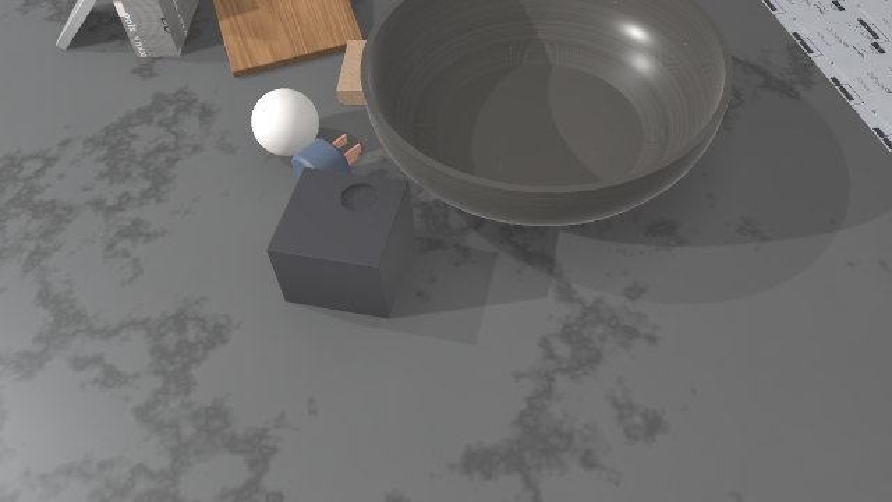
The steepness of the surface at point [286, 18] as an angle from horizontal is 16°.
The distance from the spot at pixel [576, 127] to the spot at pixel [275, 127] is 19.2 cm.
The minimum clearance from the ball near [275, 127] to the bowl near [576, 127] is 4.0 cm.
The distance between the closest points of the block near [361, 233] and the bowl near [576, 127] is 0.4 cm.
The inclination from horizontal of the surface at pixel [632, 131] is 0°.
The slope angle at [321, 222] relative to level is 0°.
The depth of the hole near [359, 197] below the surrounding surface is 0.3 cm.
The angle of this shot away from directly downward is 38°.
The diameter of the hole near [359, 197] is 2.1 cm.
